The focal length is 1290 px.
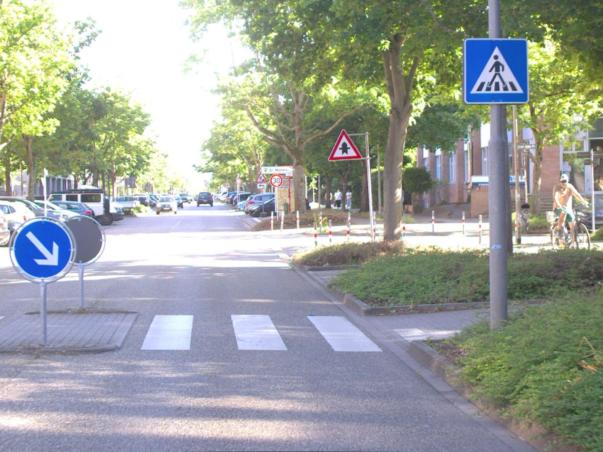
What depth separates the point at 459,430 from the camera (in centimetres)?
893

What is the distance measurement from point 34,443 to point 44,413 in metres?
1.11

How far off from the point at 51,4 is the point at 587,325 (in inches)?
1597

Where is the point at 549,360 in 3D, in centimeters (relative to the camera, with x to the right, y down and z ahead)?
(168, 90, 877)

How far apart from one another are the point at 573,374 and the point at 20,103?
143 ft

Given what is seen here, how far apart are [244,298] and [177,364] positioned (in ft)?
25.9

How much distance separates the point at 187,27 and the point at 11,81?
16.9 metres

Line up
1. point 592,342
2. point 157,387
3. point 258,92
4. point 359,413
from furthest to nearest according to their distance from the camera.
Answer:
point 258,92 > point 157,387 > point 359,413 > point 592,342

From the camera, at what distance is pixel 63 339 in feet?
43.5

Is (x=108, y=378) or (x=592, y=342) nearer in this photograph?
(x=592, y=342)

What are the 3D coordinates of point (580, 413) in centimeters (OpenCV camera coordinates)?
(162, 109, 756)

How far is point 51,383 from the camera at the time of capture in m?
10.8

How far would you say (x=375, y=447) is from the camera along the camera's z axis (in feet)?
27.0

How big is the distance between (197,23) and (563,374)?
188 feet

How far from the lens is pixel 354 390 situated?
10756 mm

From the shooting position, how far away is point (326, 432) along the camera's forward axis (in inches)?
343

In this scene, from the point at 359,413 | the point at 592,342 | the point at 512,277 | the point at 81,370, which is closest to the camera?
the point at 592,342

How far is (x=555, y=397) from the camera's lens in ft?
26.6

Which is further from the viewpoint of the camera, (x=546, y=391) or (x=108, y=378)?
(x=108, y=378)

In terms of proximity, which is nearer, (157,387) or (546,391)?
(546,391)

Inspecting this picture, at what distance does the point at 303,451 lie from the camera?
802 cm

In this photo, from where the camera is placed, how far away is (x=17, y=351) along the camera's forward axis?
41.7 ft

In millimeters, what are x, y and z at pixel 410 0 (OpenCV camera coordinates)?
(1851, -3809, 21999)
